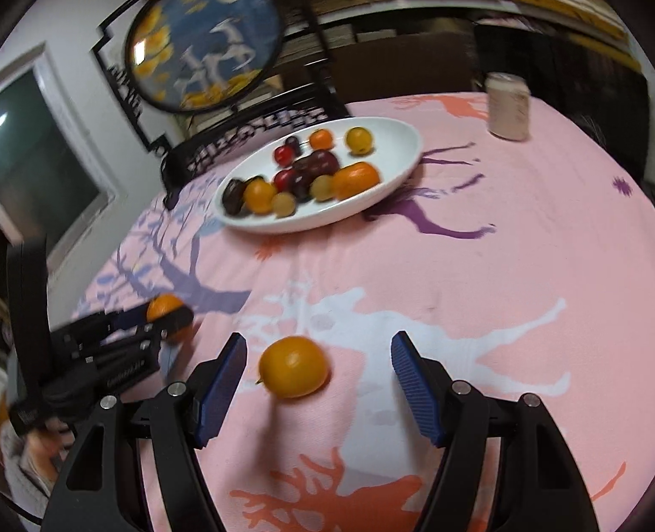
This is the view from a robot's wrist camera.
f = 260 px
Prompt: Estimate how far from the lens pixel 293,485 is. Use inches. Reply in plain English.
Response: From the viewpoint of this photo, pixel 293,485 is 4.2 in away.

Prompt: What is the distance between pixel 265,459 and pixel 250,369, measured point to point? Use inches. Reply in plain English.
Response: The straight-line distance between pixel 265,459 and pixel 250,369 is 2.5 in.

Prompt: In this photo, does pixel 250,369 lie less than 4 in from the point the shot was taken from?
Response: no

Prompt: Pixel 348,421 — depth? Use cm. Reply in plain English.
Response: Pixel 348,421 sits 12.6 cm from the camera.

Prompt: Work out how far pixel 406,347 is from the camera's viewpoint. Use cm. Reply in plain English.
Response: Looking through the camera, pixel 406,347 is about 10.4 cm away.

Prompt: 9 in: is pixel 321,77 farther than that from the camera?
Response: yes

